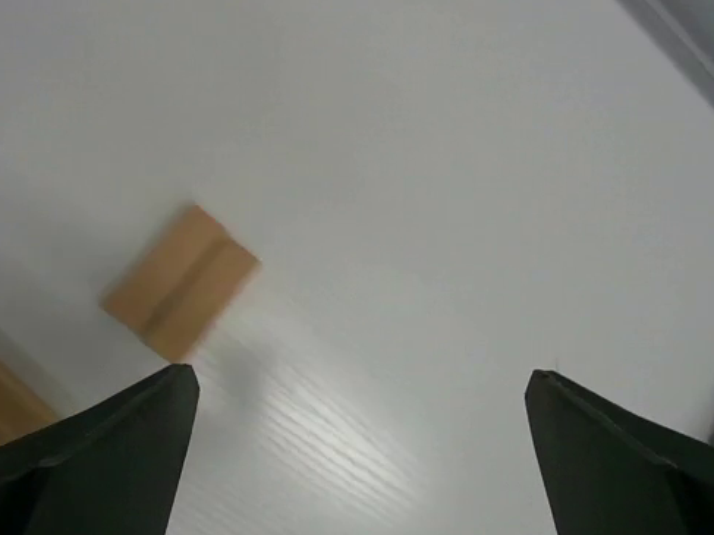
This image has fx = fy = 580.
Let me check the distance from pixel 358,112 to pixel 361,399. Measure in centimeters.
My estimate is 18.8 cm.
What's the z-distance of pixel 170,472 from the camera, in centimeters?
Roughly 13.1 cm.
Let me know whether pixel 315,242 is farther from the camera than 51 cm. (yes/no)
no
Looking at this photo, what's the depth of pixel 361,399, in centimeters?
Depth: 35.8 cm.
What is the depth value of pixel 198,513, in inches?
12.5 in or so.
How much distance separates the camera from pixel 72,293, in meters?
Looks like 0.317 m.
